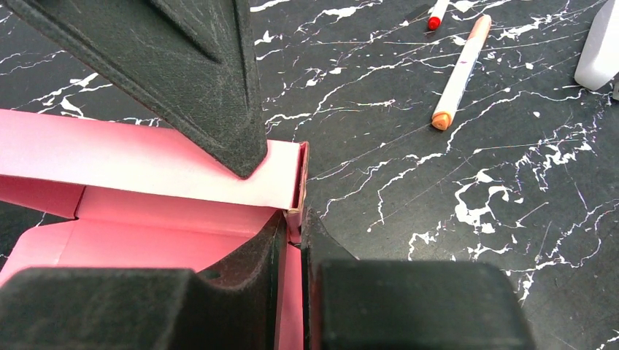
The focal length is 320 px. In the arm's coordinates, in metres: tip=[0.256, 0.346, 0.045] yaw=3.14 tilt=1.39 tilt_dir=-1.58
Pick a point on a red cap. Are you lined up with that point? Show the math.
Red cap: pixel (435, 21)
Going straight down, the gripper lands at: (293, 215)
Error right in the image ~ 0.113 m
Error up in the image ~ 0.175 m
Image right, in the arm's axes = (cos(yaw), sin(yaw)) = (cos(3.14), sin(3.14)) = (-1.000, 0.002)
Image up, in the arm's axes = (-sin(yaw), cos(yaw)) = (-0.002, -1.000)
Move = error right * image right + error up * image up = 0.113 * (-1.000, 0.002) + 0.175 * (-0.002, -1.000) = (-0.113, -0.175) m
Goal = tip + move = (0.256, 0.346) + (-0.113, -0.175) = (0.143, 0.171) m
Length of the move = sqrt((-0.113)**2 + (-0.175)**2) = 0.208 m
Lined up (within 0.02 m)? 0.208 >= 0.02, so no
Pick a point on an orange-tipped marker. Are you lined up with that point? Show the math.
Orange-tipped marker: pixel (445, 109)
Going straight down, the gripper lands at: (293, 215)
Error right in the image ~ 0.100 m
Error up in the image ~ 0.082 m
Image right, in the arm's axes = (cos(yaw), sin(yaw)) = (cos(3.14), sin(3.14)) = (-1.000, 0.002)
Image up, in the arm's axes = (-sin(yaw), cos(yaw)) = (-0.002, -1.000)
Move = error right * image right + error up * image up = 0.100 * (-1.000, 0.002) + 0.082 * (-0.002, -1.000) = (-0.100, -0.082) m
Goal = tip + move = (0.256, 0.346) + (-0.100, -0.082) = (0.156, 0.264) m
Length of the move = sqrt((-0.100)**2 + (-0.082)**2) = 0.129 m
Lined up (within 0.02 m)? 0.129 >= 0.02, so no
